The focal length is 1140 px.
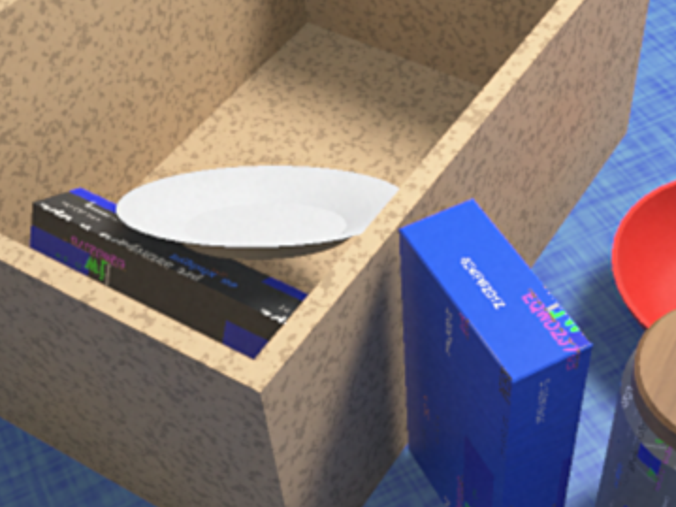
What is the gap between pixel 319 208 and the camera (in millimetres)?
631

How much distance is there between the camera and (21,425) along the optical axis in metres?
0.621

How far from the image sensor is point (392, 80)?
79.7cm

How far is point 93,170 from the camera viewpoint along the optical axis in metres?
0.700

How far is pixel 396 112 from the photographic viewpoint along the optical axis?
0.774 m

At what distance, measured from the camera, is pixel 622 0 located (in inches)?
24.67

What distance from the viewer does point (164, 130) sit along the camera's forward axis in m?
0.746

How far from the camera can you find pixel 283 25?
0.819 metres

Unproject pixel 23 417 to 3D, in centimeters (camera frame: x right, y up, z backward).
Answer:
(-16.6, -8.7, -60.9)

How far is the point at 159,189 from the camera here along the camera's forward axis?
628mm
